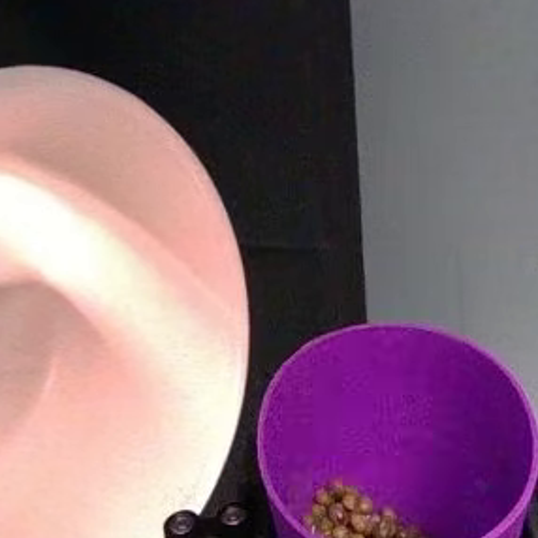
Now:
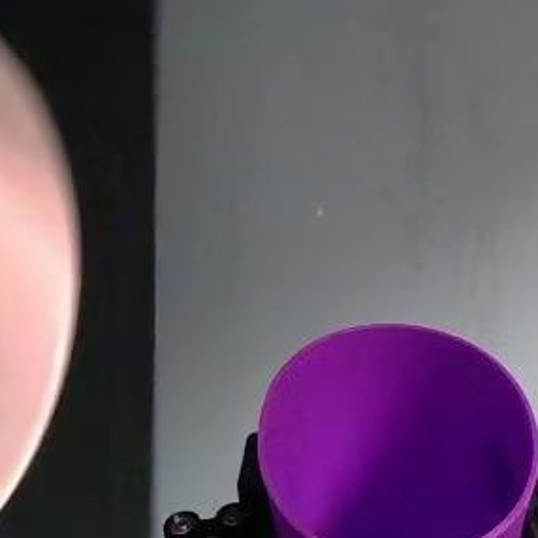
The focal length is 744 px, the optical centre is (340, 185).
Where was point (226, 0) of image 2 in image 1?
[435, 54]
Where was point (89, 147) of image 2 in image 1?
[290, 204]
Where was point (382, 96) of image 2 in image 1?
out of view
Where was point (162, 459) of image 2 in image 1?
hidden
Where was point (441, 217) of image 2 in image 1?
out of view
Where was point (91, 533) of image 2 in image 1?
out of view
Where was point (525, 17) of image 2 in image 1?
out of view
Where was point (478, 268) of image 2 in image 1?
out of view
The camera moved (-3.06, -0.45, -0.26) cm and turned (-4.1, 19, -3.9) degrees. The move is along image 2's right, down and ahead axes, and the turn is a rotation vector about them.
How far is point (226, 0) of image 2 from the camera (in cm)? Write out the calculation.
Match in image 1: (435, 54)
Lens distortion: small
With the camera's turn undone = (435, 54) rotated by (4.1, -19, 3.9) degrees = (196, -6)
Parallax in x = 196 - 226 = -30 px
Pixels from centre = 196 - 340 = -144 px
Depth = (focal length · move right - pixels from centre · move ahead) / parallax = (744 · (-3.06) - (-144) · (-0.26)) / (-30) = (-2276.64 - 37.44) / (-30) = -2314.08 / (-30) = 77.1 cm
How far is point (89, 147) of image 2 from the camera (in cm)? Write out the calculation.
Match in image 1: (290, 204)
Lens distortion: small
With the camera's turn undone = (290, 204) rotated by (4.1, -19, 3.9) degrees = (27, 137)
Parallax in x = 27 - 89 = -62 px
Pixels from centre = 27 - 340 = -313 px
Depth = (focal length · move right - pixels from centre · move ahead) / parallax = (744 · (-3.06) - (-313) · (-0.26)) / (-62) = (-2276.64 - 81.38) / (-62) = -2358.02 / (-62) = 38.0 cm
